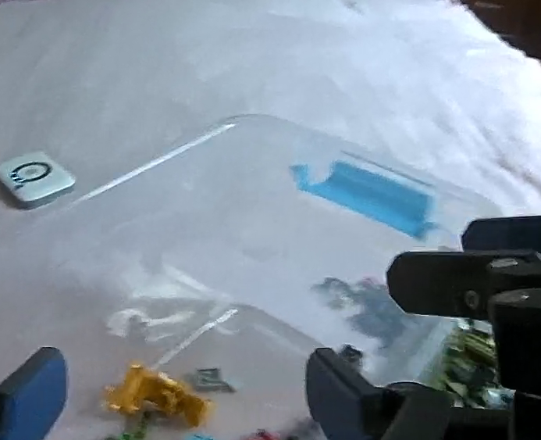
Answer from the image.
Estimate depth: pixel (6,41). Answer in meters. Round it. I'd estimate 1.01 metres.
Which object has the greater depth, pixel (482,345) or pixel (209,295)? Pixel (209,295) is the farther one.
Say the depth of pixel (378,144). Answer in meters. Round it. It's roughly 0.69 metres from the lens.
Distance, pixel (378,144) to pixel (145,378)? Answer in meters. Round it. My estimate is 0.44 metres.
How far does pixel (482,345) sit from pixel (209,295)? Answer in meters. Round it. Close to 0.21 metres.
